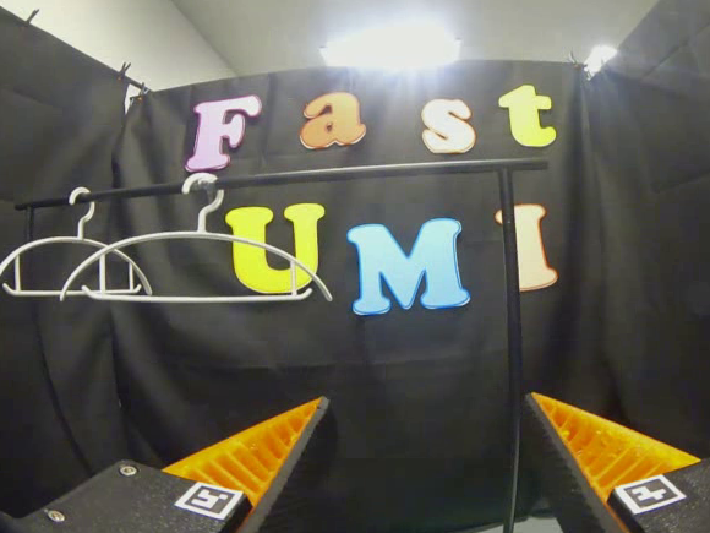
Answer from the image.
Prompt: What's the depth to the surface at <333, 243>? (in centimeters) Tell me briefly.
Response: From where the picture was taken, the surface at <333, 243> is about 118 cm away.

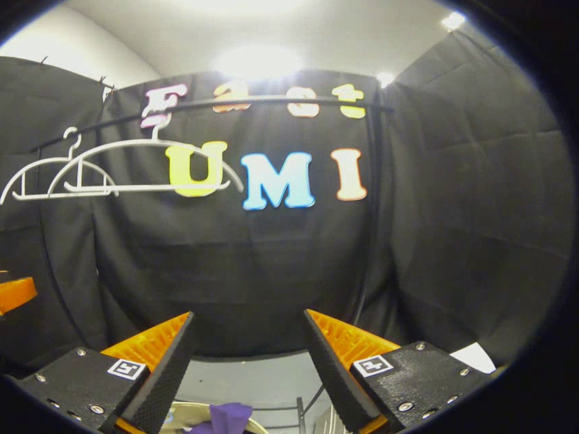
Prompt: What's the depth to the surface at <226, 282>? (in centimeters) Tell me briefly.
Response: From where the picture was taken, the surface at <226, 282> is about 97 cm away.

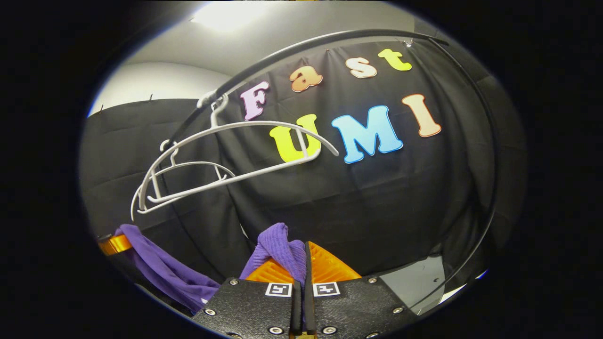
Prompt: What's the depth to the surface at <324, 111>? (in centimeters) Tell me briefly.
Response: From where the picture was taken, the surface at <324, 111> is about 81 cm away.

